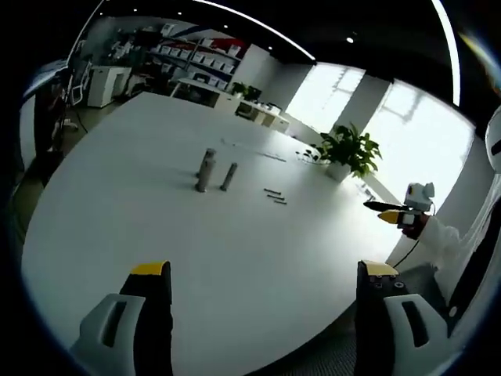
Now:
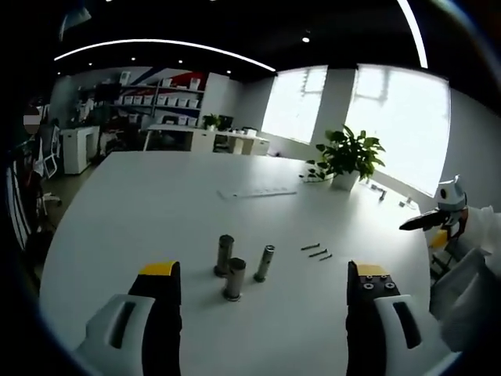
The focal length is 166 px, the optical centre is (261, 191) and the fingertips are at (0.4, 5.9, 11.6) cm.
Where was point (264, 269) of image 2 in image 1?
[227, 181]
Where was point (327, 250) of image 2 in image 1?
[284, 199]
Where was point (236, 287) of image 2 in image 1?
[203, 185]
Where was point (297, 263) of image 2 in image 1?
[255, 195]
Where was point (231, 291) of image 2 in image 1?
[200, 186]
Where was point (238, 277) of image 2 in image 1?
[206, 179]
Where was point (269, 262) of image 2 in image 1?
[233, 175]
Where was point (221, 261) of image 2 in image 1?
[201, 169]
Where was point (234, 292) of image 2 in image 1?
[201, 187]
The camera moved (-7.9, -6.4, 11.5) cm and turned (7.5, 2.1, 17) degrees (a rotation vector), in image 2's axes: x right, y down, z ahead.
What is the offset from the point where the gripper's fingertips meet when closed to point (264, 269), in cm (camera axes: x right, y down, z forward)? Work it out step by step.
Match in image 1: (227, 181)
Lens distortion: too large to triangulate
Depth by eye ≈ 21.0 cm
Right of the camera ≈ 0.4 cm
Down from the camera ≈ 10.8 cm
From the fingertips = (right, down, depth) - fingertips = (0.4, 10.8, 21.0) - (0.4, 5.9, 11.6) = (0.0, 4.9, 9.4) cm
Between the fingers? no
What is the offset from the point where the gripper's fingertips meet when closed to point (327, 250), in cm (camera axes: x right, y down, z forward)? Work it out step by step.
Match in image 1: (284, 199)
Lens distortion: too large to triangulate
Depth by eye ≈ 31.8 cm
Right of the camera ≈ 14.1 cm
Down from the camera ≈ 12.6 cm
From the fingertips = (right, down, depth) - fingertips = (14.1, 12.6, 31.8) - (0.4, 5.9, 11.6) = (13.7, 6.7, 20.2) cm
Between the fingers? no
